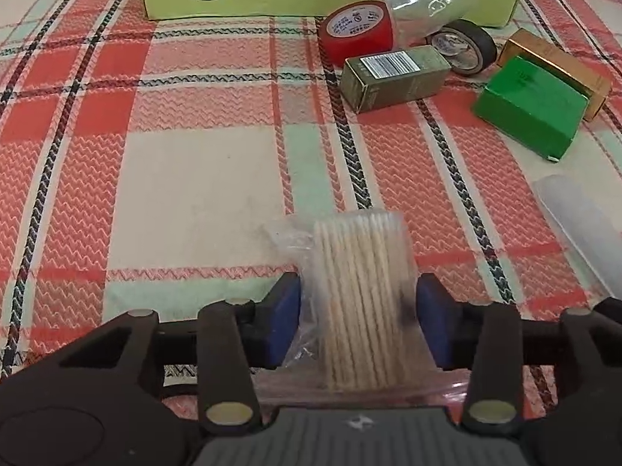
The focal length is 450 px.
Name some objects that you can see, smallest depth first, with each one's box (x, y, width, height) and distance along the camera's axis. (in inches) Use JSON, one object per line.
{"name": "clear plastic bag", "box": [254, 210, 214, 196], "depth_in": 5.5}
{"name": "green small box", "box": [340, 46, 111, 67], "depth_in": 8.8}
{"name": "green small box", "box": [473, 57, 115, 105], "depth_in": 9.6}
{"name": "red tape roll", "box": [318, 1, 76, 67], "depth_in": 9.7}
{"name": "orange-brown small box", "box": [497, 30, 114, 92], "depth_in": 10.7}

